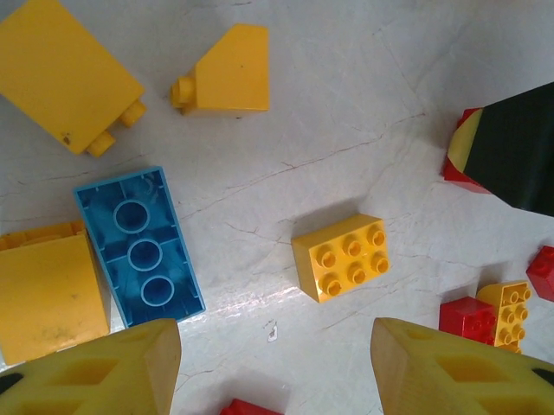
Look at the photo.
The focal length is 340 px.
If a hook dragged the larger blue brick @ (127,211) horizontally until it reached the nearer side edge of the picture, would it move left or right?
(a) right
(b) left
b

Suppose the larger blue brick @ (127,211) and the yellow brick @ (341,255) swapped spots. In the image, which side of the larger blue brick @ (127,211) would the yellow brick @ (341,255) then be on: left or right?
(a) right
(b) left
b

